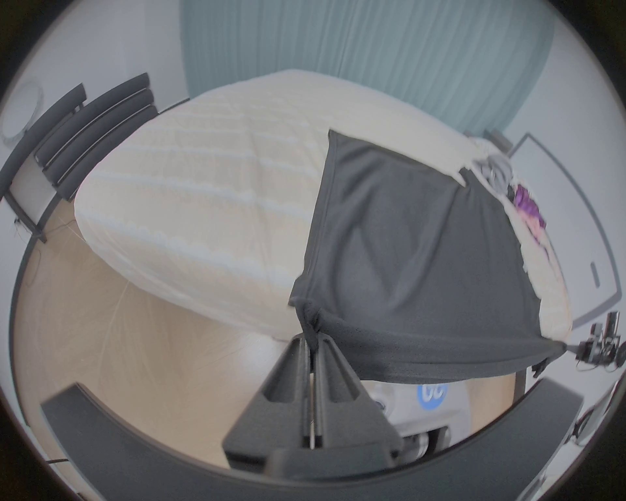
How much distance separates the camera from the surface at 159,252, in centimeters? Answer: It's about 15.0 cm away.
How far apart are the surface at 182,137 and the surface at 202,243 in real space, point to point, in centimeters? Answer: My estimate is 25.0 cm.
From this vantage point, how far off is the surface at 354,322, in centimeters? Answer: Roughly 13.0 cm from the viewpoint.
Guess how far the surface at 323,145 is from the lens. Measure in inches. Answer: 10.6 in.
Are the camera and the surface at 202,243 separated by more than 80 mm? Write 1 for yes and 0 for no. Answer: 1
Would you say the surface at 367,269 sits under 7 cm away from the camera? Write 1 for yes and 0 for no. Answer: 0
